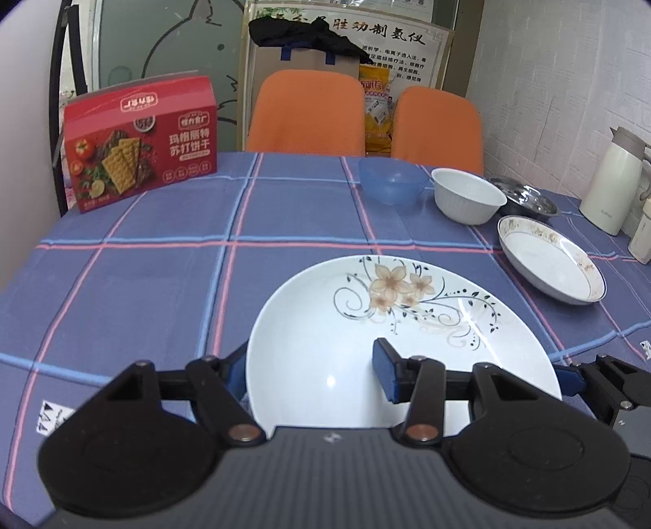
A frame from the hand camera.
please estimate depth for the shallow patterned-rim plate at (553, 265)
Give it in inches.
Roughly 13.4 inches.
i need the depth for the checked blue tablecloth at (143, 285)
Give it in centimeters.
Depth: 23.2 centimeters.
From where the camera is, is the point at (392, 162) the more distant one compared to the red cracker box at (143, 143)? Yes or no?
Yes.
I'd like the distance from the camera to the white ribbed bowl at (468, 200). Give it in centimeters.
35.0 centimeters.
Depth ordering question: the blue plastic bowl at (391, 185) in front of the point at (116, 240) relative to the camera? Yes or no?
No.
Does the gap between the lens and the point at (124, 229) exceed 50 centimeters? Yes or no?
No.
